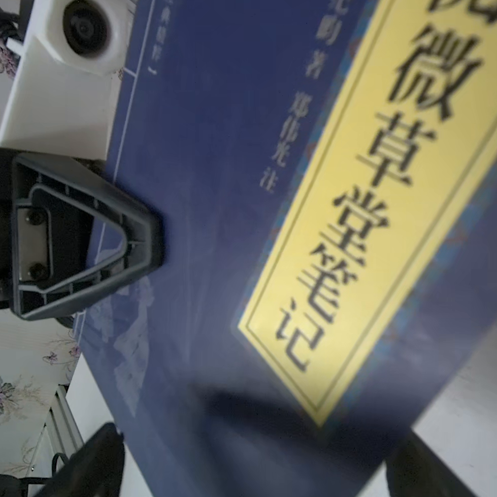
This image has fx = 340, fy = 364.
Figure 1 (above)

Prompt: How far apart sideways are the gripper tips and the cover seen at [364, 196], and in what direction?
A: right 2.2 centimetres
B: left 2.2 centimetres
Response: A: right 2.2 centimetres

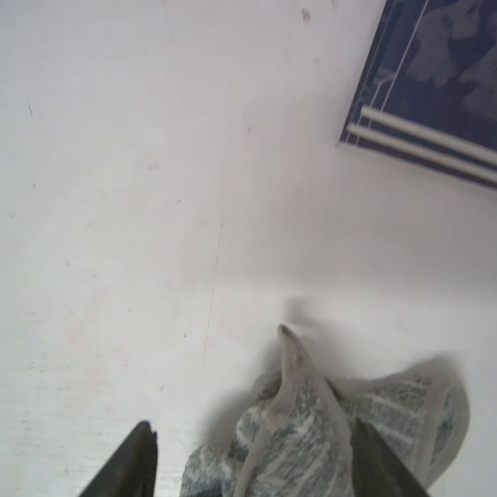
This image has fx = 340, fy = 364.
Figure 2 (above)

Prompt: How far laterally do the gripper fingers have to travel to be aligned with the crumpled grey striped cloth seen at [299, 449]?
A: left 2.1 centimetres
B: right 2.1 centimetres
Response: B: right 2.1 centimetres

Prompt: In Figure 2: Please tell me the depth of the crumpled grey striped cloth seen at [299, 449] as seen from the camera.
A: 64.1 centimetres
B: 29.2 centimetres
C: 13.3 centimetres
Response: C: 13.3 centimetres

